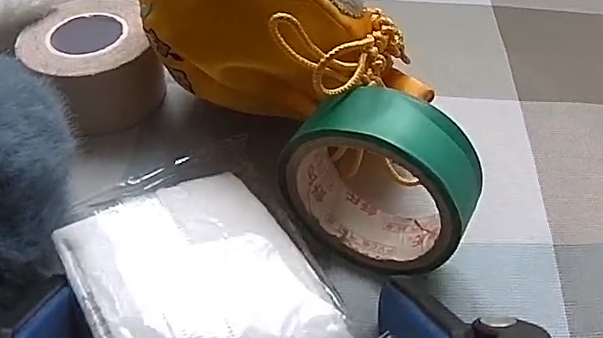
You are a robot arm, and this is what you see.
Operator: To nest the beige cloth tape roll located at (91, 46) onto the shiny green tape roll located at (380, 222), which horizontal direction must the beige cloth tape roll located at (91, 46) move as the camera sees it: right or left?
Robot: right
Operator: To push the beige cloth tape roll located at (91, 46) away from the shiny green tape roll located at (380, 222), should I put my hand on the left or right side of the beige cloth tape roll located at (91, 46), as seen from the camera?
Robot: right
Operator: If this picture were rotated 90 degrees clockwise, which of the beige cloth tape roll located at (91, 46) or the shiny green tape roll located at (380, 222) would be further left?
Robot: the shiny green tape roll
